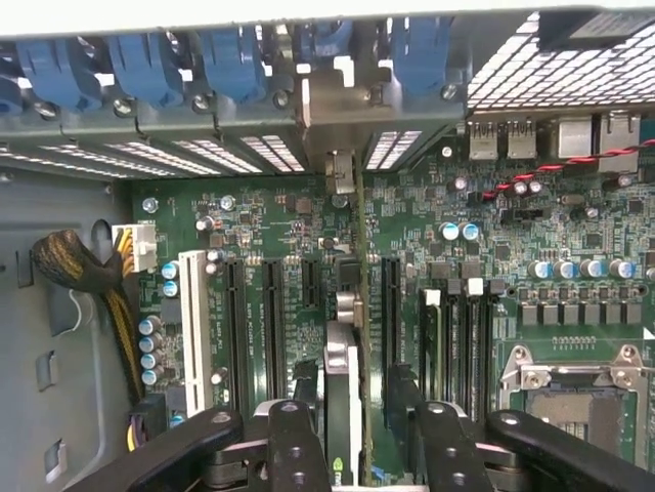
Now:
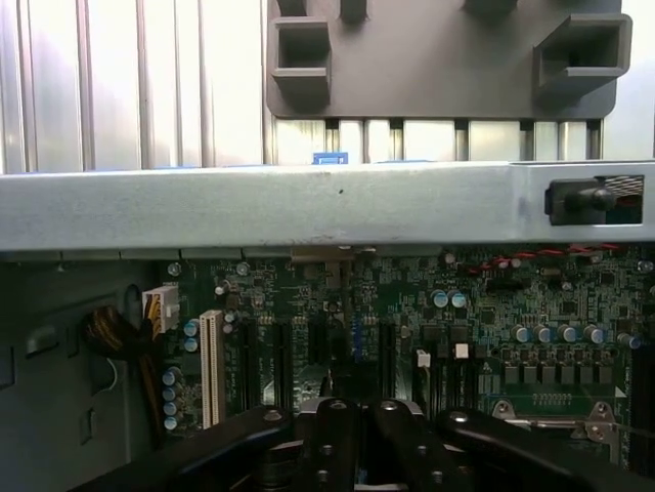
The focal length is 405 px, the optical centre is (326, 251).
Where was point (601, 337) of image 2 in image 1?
[629, 271]
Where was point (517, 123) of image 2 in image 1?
hidden
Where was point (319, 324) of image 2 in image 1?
[314, 262]
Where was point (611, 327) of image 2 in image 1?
[640, 261]
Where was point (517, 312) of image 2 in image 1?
[535, 246]
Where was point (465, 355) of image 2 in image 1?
[479, 291]
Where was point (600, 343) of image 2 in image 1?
[628, 279]
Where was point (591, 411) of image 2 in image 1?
[617, 355]
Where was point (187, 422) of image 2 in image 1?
[169, 378]
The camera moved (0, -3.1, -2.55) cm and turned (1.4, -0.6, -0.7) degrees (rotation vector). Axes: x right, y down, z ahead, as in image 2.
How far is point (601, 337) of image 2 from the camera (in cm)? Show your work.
Same point in image 1: (629, 271)
Lens distortion: small
Corrected for the turn = (629, 271) rotated by (-1.4, 0.6, 0.7) degrees = (636, 285)
Shift in y = 285 − 337 = -52 px
Pixels from centre = 285 − 251 = 34 px
Depth = (focal length × move down − pixels from centre × move ahead) ÷ shift = (405 × (-3.1) − 34 × (-2.55)) ÷ (-52) = (-1255.5 − (-86.7)) ÷ (-52) = -1168.8 ÷ (-52) = 22.5 cm
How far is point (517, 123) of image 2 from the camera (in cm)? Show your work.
Same point in image 1: hidden, so can't triangulate
Depth ≈ 24.5 cm
